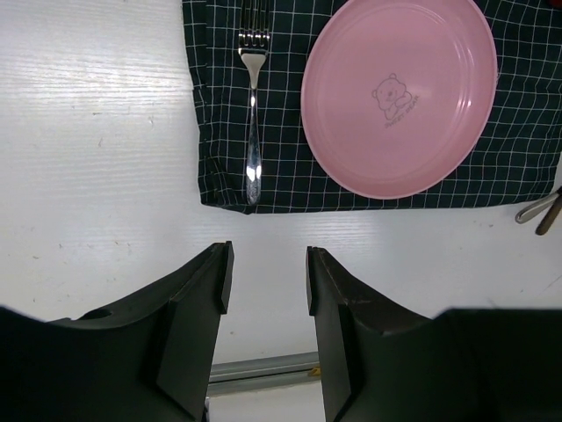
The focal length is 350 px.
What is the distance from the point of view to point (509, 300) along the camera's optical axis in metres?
0.490

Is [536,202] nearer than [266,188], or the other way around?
[266,188]

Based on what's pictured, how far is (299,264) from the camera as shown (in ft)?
1.291

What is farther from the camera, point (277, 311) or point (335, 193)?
point (277, 311)

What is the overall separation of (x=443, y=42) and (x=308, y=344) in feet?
1.221

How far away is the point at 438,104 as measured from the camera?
353 mm

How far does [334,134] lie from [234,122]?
0.100 metres

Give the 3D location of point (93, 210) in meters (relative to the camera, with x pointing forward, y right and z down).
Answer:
(0.327, -0.179, -0.004)

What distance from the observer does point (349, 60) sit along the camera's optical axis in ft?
1.052

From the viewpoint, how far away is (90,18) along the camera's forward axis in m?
0.273

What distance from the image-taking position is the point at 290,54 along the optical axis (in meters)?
0.307

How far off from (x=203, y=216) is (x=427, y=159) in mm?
246

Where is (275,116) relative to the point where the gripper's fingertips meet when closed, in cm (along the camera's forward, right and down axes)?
(17.6, 0.1, -10.9)

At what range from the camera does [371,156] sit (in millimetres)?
362

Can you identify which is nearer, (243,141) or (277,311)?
(243,141)

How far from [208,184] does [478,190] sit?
1.008 feet

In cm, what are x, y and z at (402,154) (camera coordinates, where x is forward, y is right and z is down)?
(36.7, 13.0, -6.4)

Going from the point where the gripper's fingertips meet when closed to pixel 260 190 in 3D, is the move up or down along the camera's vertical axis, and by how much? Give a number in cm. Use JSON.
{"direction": "up", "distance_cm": 4.1}

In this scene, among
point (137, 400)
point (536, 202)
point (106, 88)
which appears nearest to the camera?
point (137, 400)

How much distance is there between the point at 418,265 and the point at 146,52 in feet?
1.242

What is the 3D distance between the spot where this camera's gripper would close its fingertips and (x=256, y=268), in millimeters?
242

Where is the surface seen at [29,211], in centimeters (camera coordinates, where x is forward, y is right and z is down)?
(31.6, -23.3, -0.3)

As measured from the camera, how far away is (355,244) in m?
0.402

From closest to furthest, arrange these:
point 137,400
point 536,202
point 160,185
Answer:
1. point 137,400
2. point 160,185
3. point 536,202

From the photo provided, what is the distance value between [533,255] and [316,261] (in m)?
0.476

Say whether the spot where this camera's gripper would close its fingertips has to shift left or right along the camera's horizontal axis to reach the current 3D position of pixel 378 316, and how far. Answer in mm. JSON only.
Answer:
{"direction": "right", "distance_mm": 27}

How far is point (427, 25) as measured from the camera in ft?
1.057
